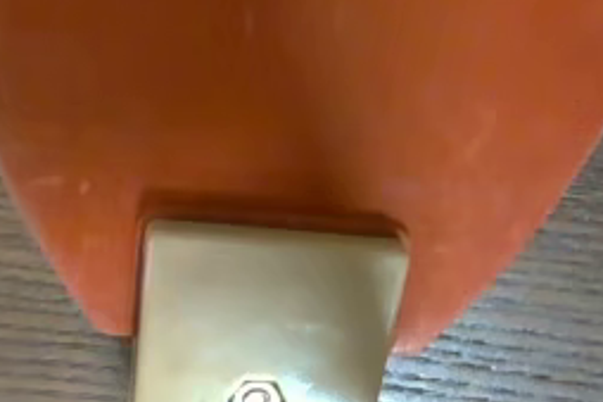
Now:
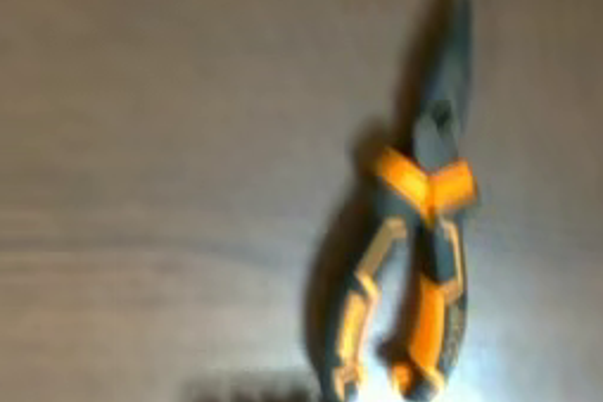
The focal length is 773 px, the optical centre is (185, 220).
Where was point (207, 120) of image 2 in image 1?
hidden
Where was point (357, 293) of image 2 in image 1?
out of view
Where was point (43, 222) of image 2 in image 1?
out of view
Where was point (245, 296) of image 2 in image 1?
out of view
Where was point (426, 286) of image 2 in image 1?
out of view
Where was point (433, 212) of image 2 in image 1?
out of view
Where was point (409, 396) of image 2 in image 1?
out of view
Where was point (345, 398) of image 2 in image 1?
out of view
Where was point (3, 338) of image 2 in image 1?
out of view
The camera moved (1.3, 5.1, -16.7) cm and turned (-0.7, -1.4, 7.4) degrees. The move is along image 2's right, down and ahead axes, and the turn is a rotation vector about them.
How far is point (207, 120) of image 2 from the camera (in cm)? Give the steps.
In image 1: hidden, so can't triangulate
Estimated depth ≈ 28.8 cm
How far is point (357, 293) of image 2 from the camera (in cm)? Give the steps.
In image 1: out of view, so can't triangulate
Estimated depth ≈ 29.3 cm
